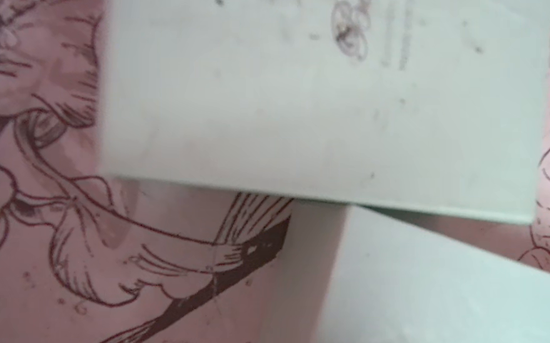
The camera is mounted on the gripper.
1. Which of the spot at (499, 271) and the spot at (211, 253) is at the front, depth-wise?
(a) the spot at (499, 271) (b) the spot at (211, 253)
a
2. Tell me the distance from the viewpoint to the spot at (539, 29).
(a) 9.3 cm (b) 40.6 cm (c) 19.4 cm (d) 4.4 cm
a
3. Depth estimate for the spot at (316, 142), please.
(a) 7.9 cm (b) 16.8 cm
a
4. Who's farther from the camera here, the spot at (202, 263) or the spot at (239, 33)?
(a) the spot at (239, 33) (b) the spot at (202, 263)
b
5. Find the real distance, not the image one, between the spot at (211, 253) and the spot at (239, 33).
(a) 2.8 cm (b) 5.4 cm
b
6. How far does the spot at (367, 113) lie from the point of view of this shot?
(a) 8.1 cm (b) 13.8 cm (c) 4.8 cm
a
